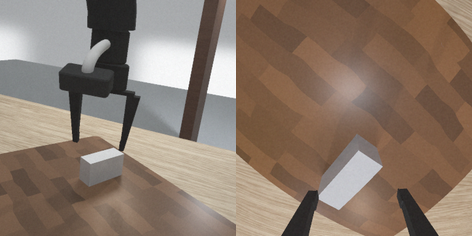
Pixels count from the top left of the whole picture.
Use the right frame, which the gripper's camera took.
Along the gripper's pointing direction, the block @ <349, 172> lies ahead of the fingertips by 17 mm.
